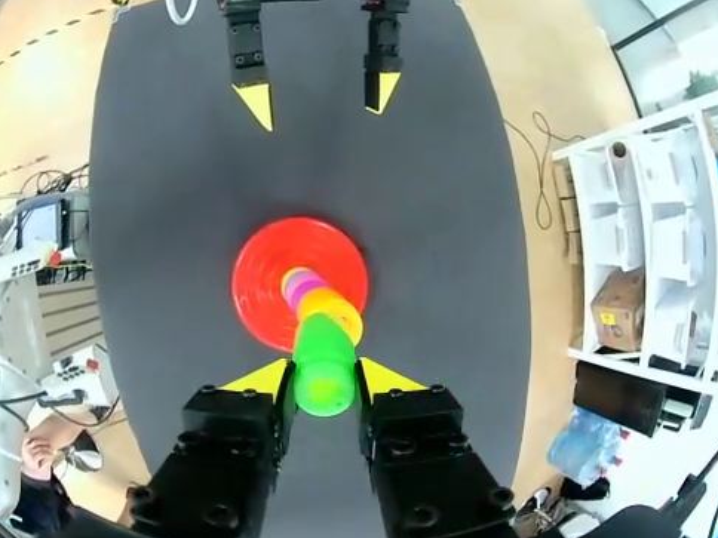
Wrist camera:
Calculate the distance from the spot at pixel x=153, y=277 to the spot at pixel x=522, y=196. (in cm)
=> Just about 151.3 centimetres.
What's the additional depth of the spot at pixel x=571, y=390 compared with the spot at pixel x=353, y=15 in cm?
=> 115.9 centimetres farther.
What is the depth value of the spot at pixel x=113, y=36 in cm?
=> Roughly 29.1 centimetres.
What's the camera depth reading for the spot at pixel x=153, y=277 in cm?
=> Roughly 34.9 centimetres from the viewpoint.
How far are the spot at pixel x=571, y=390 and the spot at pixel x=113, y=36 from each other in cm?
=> Somewhere around 248.1 centimetres.
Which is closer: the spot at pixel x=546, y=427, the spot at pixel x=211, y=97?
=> The spot at pixel x=211, y=97 is in front.
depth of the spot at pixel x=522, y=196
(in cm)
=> Somewhere near 135.4 centimetres.
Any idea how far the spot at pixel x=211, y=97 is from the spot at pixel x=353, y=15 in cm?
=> It's about 27.5 centimetres.
